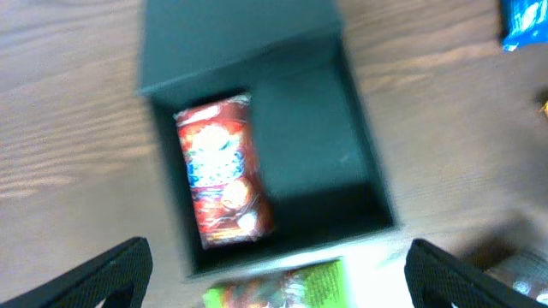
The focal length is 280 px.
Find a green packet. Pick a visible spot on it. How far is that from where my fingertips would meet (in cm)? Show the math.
Where the fingertips would meet: at (272, 252), depth ≈ 9.5 cm
Green packet: at (309, 287), depth ≈ 29.4 cm
Ahead = object depth − fingertip depth = 29.4 − 9.5 = 19.9 cm
Right of the fingertips ≈ 3.7 cm
Down from the fingertips ≈ 10.7 cm
Distance = √(ahead² + right² + down²) = √(19.9² + 3.7² + 10.7²) = 22.9 cm
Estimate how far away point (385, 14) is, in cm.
31.6
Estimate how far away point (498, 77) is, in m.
0.30
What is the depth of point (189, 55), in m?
0.27
